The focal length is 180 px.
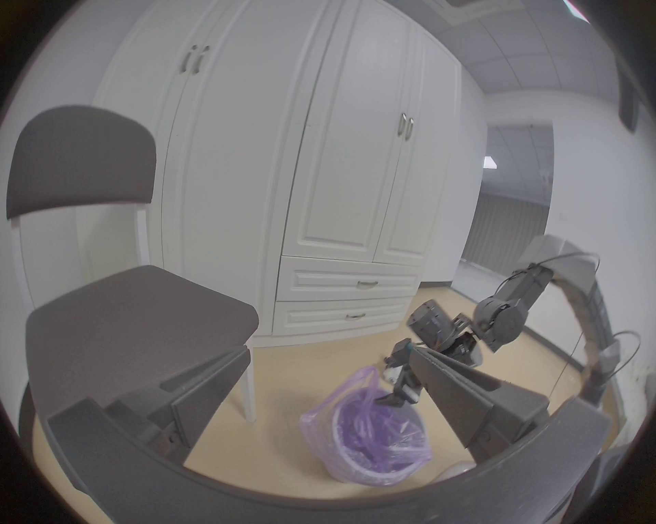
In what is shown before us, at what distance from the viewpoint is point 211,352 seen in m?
0.192

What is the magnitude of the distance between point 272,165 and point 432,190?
743 millimetres

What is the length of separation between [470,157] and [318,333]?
2525 millimetres

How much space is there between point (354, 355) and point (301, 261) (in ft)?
1.787

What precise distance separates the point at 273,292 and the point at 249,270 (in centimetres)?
12.7

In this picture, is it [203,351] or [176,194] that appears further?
[176,194]

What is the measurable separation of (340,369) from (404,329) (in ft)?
1.983

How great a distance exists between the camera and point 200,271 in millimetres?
513

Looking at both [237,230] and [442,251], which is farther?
[442,251]

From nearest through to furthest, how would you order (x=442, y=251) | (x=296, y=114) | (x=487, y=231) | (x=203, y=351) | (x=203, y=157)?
(x=203, y=351)
(x=203, y=157)
(x=296, y=114)
(x=442, y=251)
(x=487, y=231)

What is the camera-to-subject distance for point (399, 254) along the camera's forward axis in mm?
821

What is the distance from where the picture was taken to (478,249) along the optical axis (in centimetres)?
457.9

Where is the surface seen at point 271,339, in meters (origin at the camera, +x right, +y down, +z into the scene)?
(-0.249, 0.338, 0.725)

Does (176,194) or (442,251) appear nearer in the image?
(176,194)

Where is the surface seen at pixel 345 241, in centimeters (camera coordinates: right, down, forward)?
(7.1, -8.5, 68.2)

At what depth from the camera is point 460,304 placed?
5.451 feet

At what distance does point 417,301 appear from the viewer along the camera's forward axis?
156.3cm

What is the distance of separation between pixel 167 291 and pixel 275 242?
0.361 metres

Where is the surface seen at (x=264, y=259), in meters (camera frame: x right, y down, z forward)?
(-0.214, -0.013, 0.586)

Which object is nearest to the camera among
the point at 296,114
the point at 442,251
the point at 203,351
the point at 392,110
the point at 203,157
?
the point at 203,351

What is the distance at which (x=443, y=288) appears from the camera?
211.6cm

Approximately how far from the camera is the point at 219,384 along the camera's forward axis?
61 millimetres

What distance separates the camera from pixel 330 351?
2.647 ft
